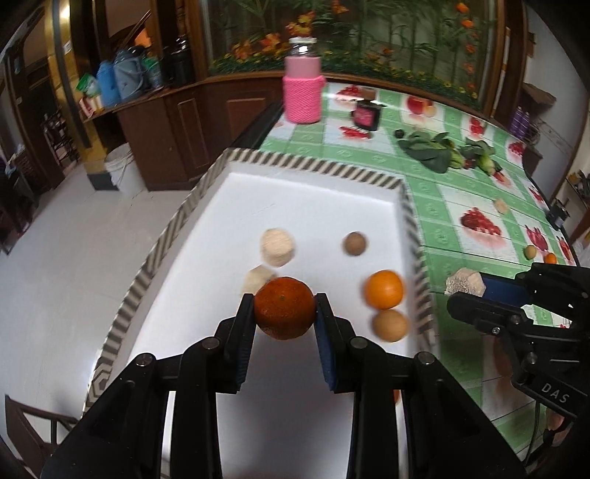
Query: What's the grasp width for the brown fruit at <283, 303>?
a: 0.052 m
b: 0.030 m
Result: b: 0.030 m
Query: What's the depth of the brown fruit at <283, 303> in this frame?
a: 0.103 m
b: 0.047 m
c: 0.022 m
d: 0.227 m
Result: a: 0.103 m
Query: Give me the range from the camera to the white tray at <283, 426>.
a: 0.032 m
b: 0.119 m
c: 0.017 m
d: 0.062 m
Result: b: 0.119 m
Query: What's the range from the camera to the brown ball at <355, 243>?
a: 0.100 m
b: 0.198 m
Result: b: 0.198 m
